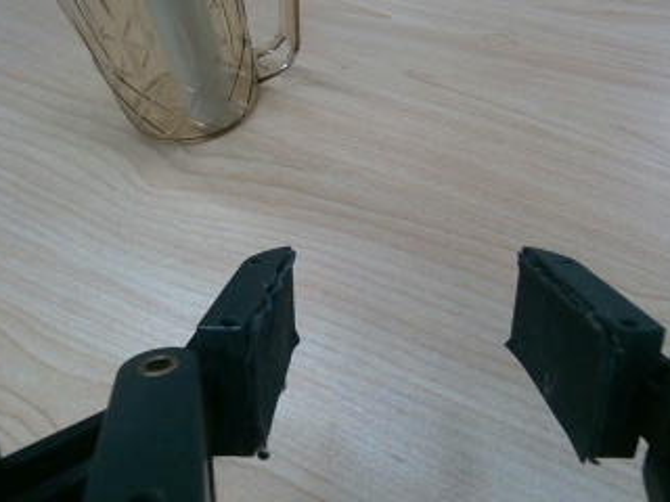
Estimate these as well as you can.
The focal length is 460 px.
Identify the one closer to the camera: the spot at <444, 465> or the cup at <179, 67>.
Going with the spot at <444, 465>.
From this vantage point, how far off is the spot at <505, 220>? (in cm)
The camera is 19.2cm from the spot at <505, 220>.
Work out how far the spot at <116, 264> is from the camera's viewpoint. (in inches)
7.7in or so.
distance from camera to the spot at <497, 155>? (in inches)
It's 8.5in away.
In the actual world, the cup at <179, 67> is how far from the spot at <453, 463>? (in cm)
~19.6cm
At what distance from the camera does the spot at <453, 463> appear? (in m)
0.139m, roughly.
